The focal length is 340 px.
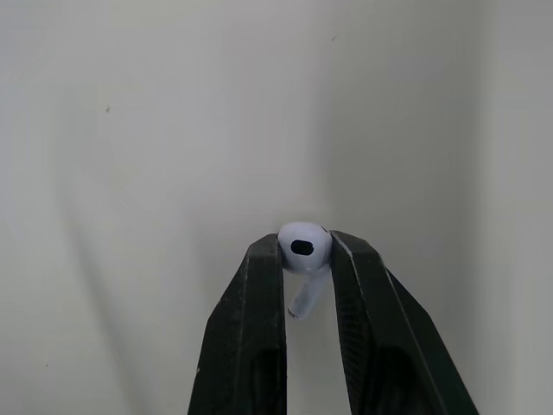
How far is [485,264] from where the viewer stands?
0.106 m

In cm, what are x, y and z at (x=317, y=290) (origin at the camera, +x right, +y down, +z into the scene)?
(1.2, 2.5, 10.1)

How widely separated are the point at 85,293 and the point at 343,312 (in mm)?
98

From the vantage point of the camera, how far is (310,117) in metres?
0.099

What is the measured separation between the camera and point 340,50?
0.094 m

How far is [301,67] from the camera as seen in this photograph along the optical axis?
95mm

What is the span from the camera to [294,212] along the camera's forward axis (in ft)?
0.351

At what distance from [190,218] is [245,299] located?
5.0 cm

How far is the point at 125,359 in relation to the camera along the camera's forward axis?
12.8 centimetres

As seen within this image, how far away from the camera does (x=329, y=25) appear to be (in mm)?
92

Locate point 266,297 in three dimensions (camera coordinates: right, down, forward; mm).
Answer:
(-2, 18, 68)

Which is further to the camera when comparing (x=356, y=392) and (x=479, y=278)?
(x=479, y=278)

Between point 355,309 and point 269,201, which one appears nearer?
point 355,309

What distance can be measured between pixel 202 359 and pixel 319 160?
6.5 centimetres

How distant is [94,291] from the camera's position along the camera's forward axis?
0.124 m

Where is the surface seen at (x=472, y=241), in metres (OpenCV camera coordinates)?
(0.061, 0.011, 0.105)

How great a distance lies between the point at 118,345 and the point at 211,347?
85 millimetres

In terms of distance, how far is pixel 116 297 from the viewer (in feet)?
0.403

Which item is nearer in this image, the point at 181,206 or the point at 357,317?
the point at 357,317

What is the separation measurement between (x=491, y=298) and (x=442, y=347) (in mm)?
61

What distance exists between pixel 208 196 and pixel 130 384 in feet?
0.274
